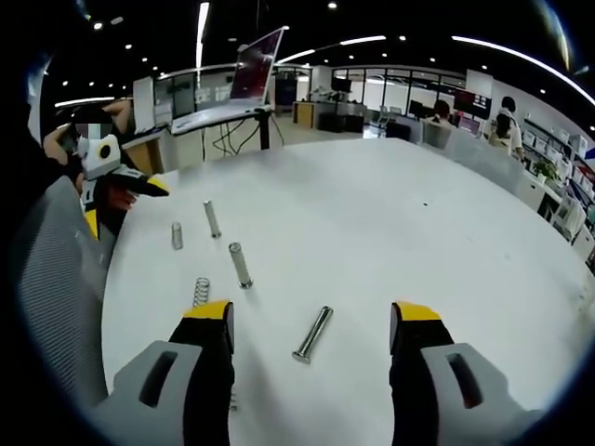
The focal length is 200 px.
[request] i need the depth for the surface at x=272, y=221
Report lengths in inches. Format: JSON
[reply] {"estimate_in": 12.1}
[request] So how far away from us is the surface at x=429, y=132 in this picture (inches)? Format: JSON
[reply] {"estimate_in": 70.5}
[request] What distance separates the surface at x=358, y=200 from the camera (inches)? Format: JSON
[reply] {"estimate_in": 14.6}
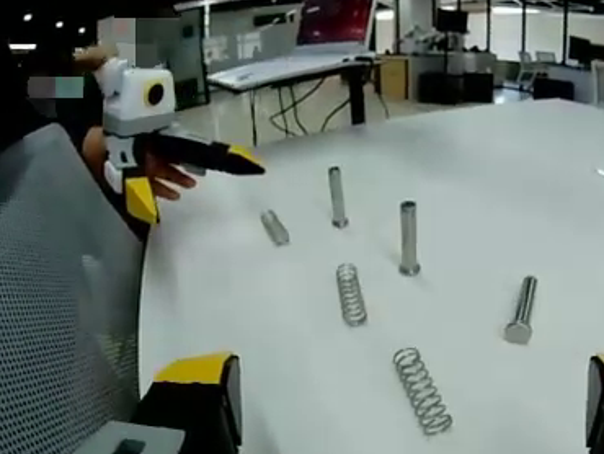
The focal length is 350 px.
[request] i need the depth for the surface at x=559, y=191
Report lengths in inches. Format: JSON
[reply] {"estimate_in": 12.9}
[request] So how far away from us is the surface at x=497, y=20 in this picture (inches)? Format: JSON
[reply] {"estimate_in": 173.5}
[request] What distance separates the surface at x=173, y=35 from the camera (inches)? Format: JSON
[reply] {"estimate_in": 193.4}
